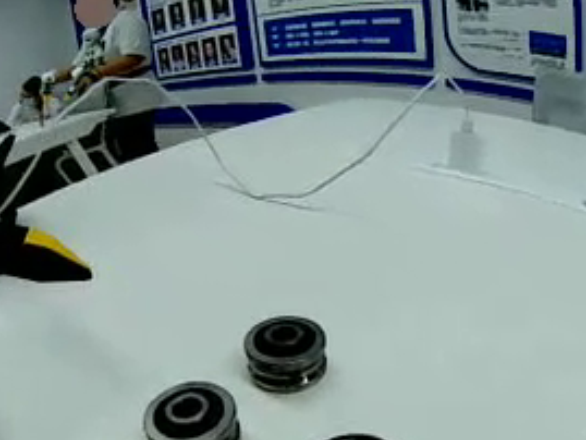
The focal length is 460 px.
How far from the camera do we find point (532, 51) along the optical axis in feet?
6.115

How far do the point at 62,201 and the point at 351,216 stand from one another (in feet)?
1.397

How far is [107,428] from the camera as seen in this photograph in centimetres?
19.6

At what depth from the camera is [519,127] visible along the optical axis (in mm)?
916

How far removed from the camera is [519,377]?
21.2 cm

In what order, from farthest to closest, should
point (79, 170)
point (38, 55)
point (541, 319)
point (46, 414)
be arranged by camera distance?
point (38, 55) → point (79, 170) → point (541, 319) → point (46, 414)

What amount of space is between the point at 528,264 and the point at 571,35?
1.975m

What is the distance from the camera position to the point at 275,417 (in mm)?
199

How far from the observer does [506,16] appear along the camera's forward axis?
6.130ft

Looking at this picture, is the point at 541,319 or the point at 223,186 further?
the point at 223,186

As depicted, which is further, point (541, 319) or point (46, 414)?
point (541, 319)

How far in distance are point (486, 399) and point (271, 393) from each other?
0.108 meters

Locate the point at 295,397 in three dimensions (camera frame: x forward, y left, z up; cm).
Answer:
(21.1, -0.2, -8.5)

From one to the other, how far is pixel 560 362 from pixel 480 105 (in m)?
2.195

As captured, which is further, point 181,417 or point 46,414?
point 46,414

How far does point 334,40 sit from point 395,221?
2.349 metres

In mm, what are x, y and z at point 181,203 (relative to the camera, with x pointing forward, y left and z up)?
(515, 124, 21)

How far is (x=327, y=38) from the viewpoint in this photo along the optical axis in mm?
2538

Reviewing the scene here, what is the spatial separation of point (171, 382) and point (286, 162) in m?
0.443

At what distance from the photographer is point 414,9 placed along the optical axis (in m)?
2.146

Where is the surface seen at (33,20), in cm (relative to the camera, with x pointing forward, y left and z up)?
(359.9, 230.7, 206.5)

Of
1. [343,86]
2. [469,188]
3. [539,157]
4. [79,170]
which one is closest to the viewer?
[469,188]

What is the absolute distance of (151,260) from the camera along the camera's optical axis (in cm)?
37.7
